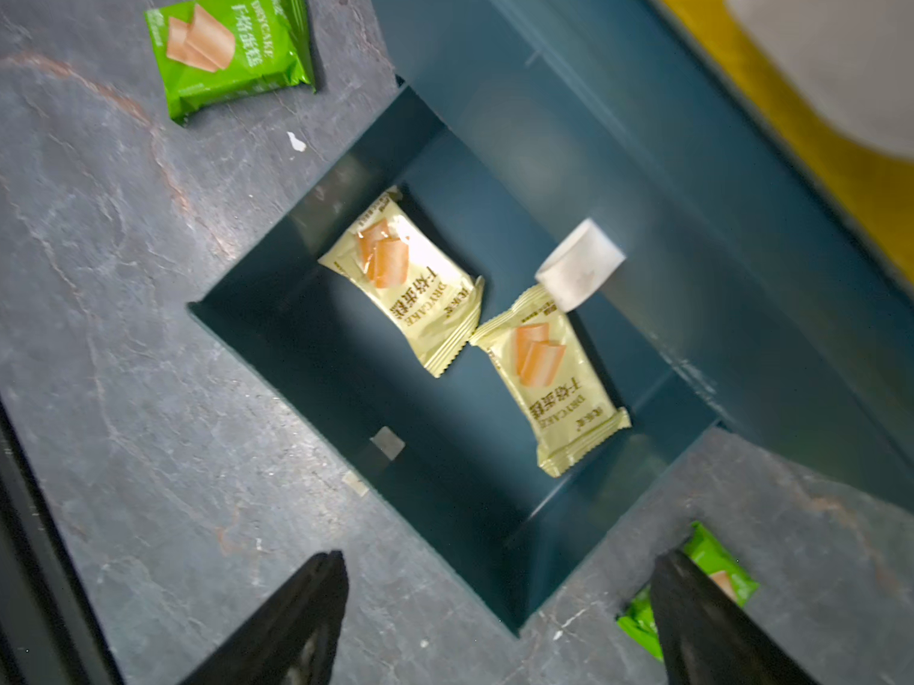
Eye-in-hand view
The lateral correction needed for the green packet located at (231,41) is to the left.
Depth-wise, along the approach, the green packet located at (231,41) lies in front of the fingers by 18 centimetres.
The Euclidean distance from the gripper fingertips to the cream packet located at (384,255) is 16 centimetres.
